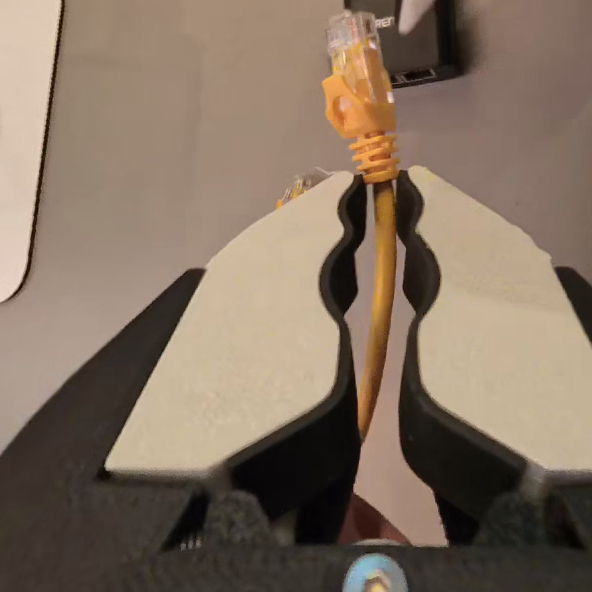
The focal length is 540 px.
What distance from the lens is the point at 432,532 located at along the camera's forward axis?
0.256 meters

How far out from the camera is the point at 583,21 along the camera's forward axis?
206 mm

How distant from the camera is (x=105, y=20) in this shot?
0.343m

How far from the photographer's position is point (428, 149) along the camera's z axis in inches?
9.67

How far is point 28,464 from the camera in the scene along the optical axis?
7.3 centimetres

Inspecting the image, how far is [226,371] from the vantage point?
80mm

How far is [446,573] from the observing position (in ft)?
0.173

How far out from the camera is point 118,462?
7.2 centimetres

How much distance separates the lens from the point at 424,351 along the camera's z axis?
7.8cm
